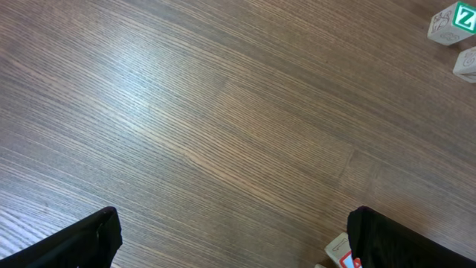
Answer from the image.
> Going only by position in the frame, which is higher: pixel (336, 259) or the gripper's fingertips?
the gripper's fingertips
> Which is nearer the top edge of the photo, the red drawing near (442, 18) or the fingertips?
the red drawing near (442, 18)
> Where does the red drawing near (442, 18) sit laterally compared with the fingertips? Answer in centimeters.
right by 23.7
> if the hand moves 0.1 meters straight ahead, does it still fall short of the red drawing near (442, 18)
yes
